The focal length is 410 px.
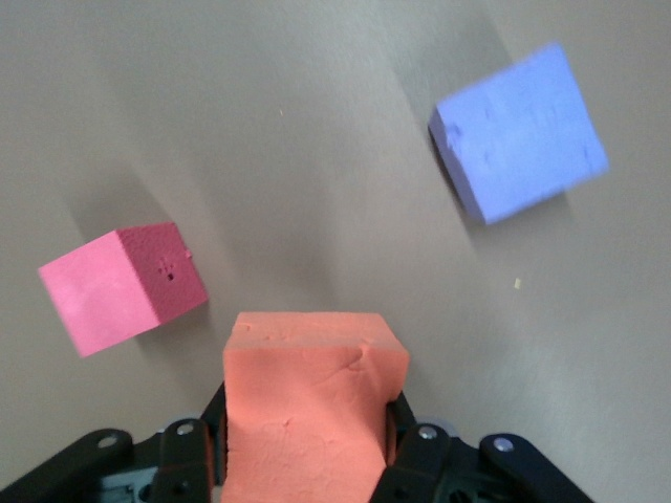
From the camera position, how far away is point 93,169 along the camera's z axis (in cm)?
28.5

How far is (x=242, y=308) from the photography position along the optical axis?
28.5 centimetres

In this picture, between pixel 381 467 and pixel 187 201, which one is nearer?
pixel 381 467

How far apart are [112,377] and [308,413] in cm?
24.5

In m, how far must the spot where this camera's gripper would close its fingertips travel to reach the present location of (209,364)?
0.16

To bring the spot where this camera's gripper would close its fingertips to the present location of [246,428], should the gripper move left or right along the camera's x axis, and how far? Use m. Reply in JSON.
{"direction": "left", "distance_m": 0.020}

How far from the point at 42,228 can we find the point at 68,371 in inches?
4.44

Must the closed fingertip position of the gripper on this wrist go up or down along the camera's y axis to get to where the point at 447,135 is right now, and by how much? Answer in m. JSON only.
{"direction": "up", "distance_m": 0.120}

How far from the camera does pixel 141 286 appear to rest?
0.751 ft

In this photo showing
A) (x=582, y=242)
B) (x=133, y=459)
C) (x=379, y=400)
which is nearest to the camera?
(x=133, y=459)

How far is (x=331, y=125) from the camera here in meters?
0.25

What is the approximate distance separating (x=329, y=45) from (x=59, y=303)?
224 millimetres

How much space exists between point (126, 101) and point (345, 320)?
8.79 inches

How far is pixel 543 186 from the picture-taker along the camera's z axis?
0.19 m

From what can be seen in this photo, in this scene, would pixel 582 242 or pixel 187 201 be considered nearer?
pixel 582 242

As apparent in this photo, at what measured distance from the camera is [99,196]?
0.945ft

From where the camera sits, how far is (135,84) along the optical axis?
10.62 inches

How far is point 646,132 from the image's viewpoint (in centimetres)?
22.7

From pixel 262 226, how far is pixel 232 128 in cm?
6.7

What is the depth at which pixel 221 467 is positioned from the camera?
130 mm

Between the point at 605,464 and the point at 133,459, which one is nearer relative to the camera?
the point at 133,459

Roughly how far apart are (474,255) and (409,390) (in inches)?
3.98

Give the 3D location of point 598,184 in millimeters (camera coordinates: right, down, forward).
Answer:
(152, -42, 236)

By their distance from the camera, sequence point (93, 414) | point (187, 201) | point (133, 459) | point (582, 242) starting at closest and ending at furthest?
1. point (133, 459)
2. point (582, 242)
3. point (187, 201)
4. point (93, 414)

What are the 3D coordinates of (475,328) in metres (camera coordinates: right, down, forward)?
(0.088, 0.047, 0.261)

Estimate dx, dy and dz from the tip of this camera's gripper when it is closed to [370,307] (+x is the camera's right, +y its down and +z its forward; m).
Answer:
(0.031, -0.028, 0.105)

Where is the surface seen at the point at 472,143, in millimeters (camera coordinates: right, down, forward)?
(63, -53, 192)
